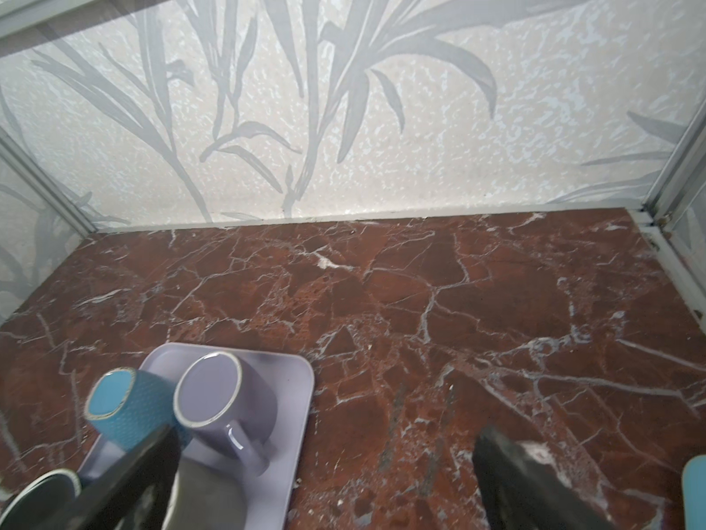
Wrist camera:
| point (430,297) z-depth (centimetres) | 42 |
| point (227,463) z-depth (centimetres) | 32 |
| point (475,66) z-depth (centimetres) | 42 |
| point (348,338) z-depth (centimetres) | 40 |
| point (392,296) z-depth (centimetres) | 44 |
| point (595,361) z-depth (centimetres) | 34 |
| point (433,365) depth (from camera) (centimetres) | 36 |
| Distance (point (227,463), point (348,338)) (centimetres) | 20 |
